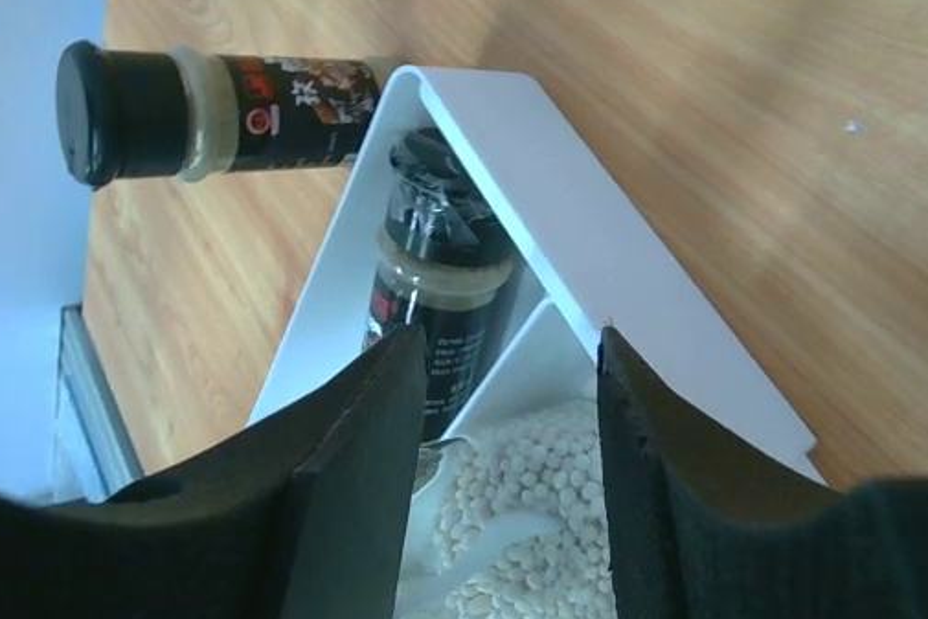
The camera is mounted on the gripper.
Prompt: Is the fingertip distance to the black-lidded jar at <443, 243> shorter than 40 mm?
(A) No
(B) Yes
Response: A

